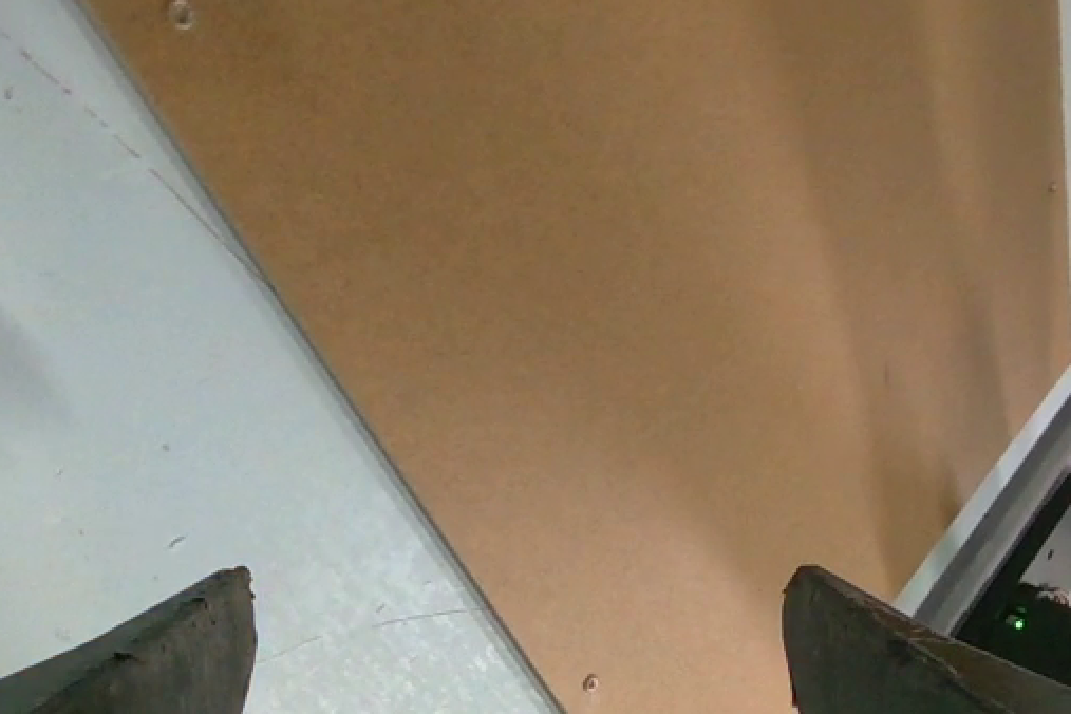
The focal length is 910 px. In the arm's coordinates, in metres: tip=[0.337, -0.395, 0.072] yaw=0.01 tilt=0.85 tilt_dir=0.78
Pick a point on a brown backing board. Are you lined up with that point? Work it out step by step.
Brown backing board: pixel (645, 208)
Going straight down, the gripper lands at: (332, 492)
Error right in the image: about 0.089 m
Error up in the image: about 0.057 m
Image right, in the arm's axes = (cos(yaw), sin(yaw)) = (cos(0.01), sin(0.01)) = (1.000, 0.010)
Image up, in the arm's axes = (-sin(yaw), cos(yaw)) = (-0.010, 1.000)
Move = error right * image right + error up * image up = 0.089 * (1.000, 0.010) + 0.057 * (-0.010, 1.000) = (0.088, 0.058) m
Goal = tip + move = (0.337, -0.395) + (0.088, 0.058) = (0.425, -0.337) m
Distance to move = sqrt(0.088^2 + 0.058^2) = 0.105 m
Lined up (within 0.02 m)? 0.105 >= 0.02, so no
